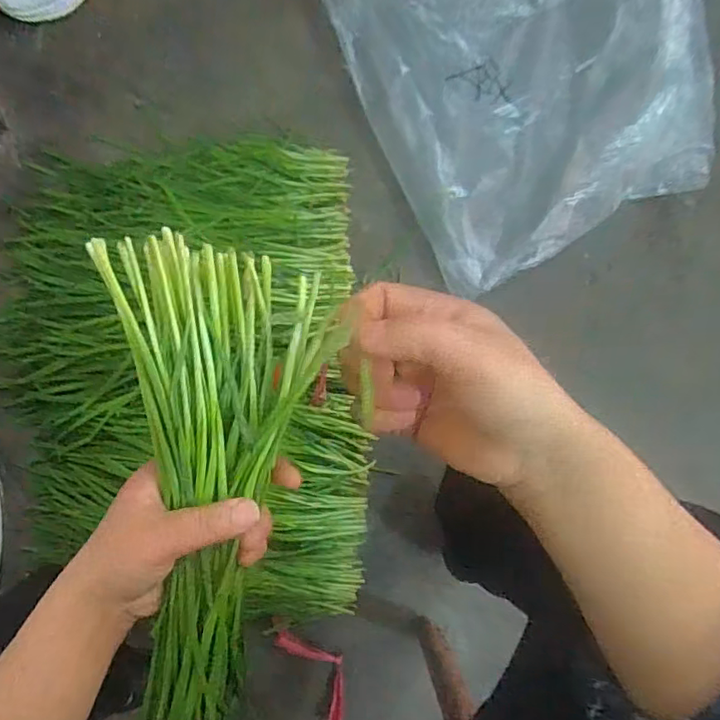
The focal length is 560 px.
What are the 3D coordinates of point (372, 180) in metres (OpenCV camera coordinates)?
(0.002, -0.245, 0.868)

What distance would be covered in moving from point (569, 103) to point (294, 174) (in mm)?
393

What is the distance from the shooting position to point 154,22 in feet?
2.86

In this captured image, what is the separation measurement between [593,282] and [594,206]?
4.41 inches

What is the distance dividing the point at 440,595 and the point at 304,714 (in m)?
0.25

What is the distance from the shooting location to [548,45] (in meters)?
0.94

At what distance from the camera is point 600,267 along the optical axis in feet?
2.92

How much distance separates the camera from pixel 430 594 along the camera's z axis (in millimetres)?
790

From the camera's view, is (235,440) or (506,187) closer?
(235,440)

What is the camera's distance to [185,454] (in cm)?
27.3

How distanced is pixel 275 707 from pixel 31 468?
0.47 m

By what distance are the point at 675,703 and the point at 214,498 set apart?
9.07 inches

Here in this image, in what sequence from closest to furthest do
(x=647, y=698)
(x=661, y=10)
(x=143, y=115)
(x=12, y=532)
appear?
1. (x=647, y=698)
2. (x=12, y=532)
3. (x=143, y=115)
4. (x=661, y=10)

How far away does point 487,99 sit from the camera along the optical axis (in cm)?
87.5

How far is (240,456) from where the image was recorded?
0.944ft

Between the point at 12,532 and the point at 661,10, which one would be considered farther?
the point at 661,10

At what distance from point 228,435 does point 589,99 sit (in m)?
0.81

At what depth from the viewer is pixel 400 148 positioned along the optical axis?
84.4cm

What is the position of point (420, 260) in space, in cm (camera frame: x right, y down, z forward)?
(7.1, -12.8, 84.7)

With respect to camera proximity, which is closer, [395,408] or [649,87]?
[395,408]

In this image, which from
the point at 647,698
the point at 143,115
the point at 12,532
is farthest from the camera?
the point at 143,115

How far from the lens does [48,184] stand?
76.7 cm

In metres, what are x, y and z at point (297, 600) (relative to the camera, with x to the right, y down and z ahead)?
(-0.082, 0.302, 0.660)
